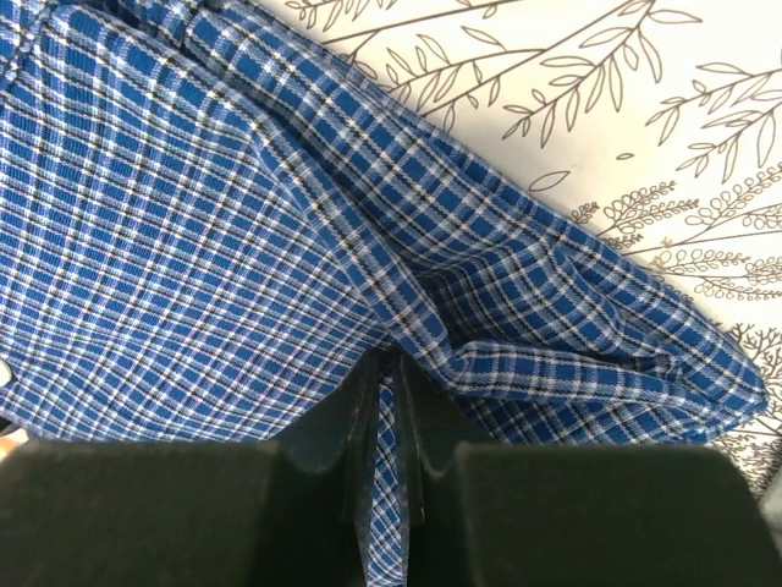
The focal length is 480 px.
right or left: which way should the checked cloth at pixel [229, 219] be moved, in this photo, to come into line with the gripper?
=> right
in this photo, which way does the checked cloth at pixel [229, 219] have to slide to end up at the white button at pixel [6, 373]: right or left?
=> left
Vertically in the frame, which direction is the checked cloth at pixel [229, 219] from the white button at pixel [6, 373]: down or up?
=> up
